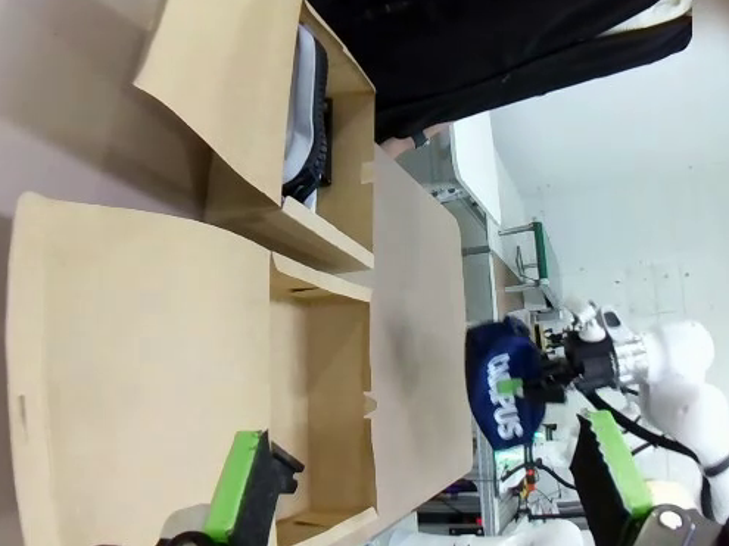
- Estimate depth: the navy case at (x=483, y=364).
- 29.5 inches.
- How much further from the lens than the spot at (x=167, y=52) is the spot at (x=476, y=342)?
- 18.5 inches.
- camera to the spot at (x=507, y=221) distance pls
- 88.6 inches.
